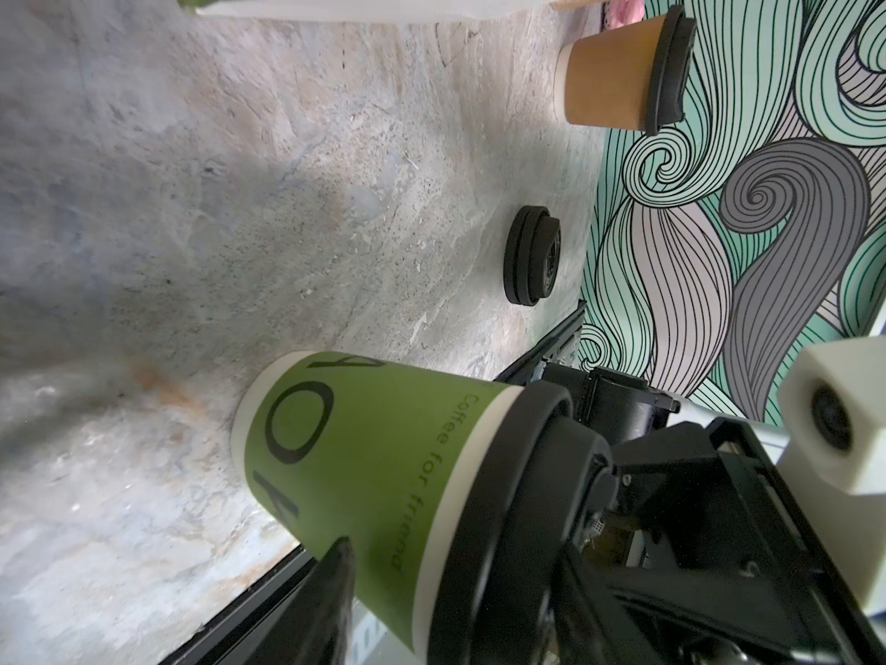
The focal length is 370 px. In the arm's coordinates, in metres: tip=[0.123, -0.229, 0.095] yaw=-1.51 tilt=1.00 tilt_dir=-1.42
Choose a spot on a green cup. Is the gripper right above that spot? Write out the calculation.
Green cup: pixel (362, 439)
Where the gripper would land: (385, 525)
Error right in the picture ~ 0.009 m (measured in the arm's xy plane; from this camera angle, the point appears left of the landing spot)
Error up in the picture ~ 0.014 m
Picture right, in the arm's axes = (cos(yaw), sin(yaw)) = (cos(-1.51), sin(-1.51)) = (0.061, -0.998)
Picture up, in the arm's axes = (-sin(yaw), cos(yaw)) = (0.998, 0.061)
Move = error right * picture right + error up * picture up = 0.009 * (0.061, -0.998) + 0.014 * (0.998, 0.061) = (0.015, -0.008) m
Target = tip + move = (0.123, -0.229) + (0.015, -0.008) = (0.138, -0.237) m
Distance to move = sqrt(0.015**2 + (-0.008)**2) = 0.017 m
Lined up (within 0.02 m)? 0.017 < 0.02, so yes
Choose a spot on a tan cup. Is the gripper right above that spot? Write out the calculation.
Tan cup: pixel (621, 70)
Where the gripper would land: (385, 525)
Error right in the picture ~ 0.345 m
Error up in the picture ~ 0.162 m
Picture right, in the arm's axes = (cos(yaw), sin(yaw)) = (cos(-1.51), sin(-1.51)) = (0.061, -0.998)
Picture up, in the arm's axes = (-sin(yaw), cos(yaw)) = (0.998, 0.061)
Move = error right * picture right + error up * picture up = 0.345 * (0.061, -0.998) + 0.162 * (0.998, 0.061) = (0.183, -0.334) m
Target = tip + move = (0.123, -0.229) + (0.183, -0.334) = (0.306, -0.563) m
Distance to move = sqrt(0.183**2 + (-0.334)**2) = 0.381 m
Lined up (within 0.02 m)? 0.381 >= 0.02, so no
